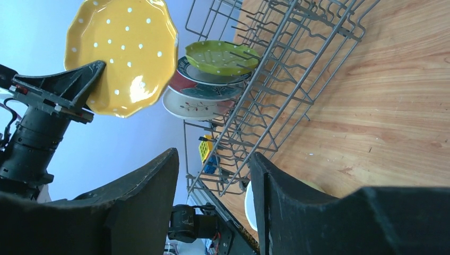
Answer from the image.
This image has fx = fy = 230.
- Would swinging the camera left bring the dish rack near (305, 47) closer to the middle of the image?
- no
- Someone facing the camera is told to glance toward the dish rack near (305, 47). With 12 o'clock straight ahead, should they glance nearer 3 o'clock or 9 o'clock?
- 9 o'clock
